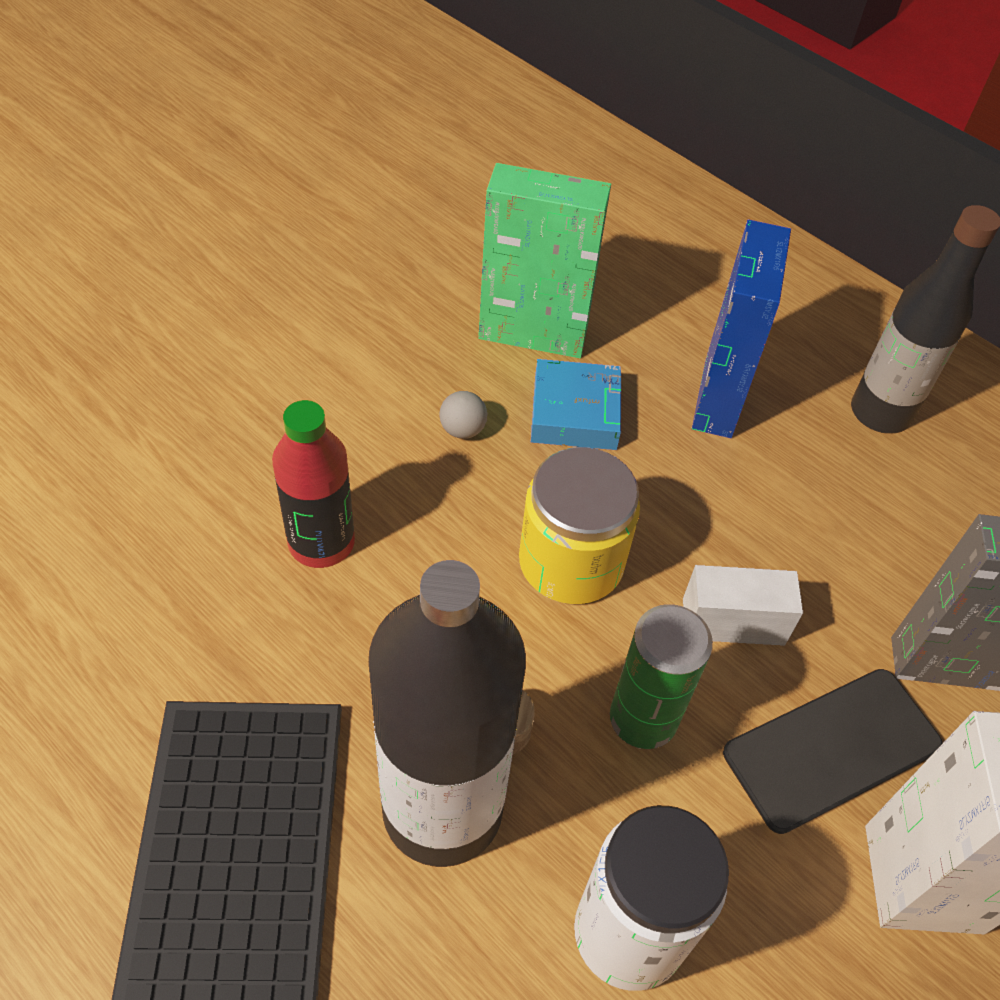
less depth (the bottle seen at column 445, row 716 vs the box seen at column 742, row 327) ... the bottle
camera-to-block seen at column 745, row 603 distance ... 33.9 in
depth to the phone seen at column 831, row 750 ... 33.1 in
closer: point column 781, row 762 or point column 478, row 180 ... point column 781, row 762
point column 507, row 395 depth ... 41.0 in
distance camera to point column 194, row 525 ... 36.9 in
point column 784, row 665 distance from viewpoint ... 35.1 in
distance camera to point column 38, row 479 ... 37.7 in
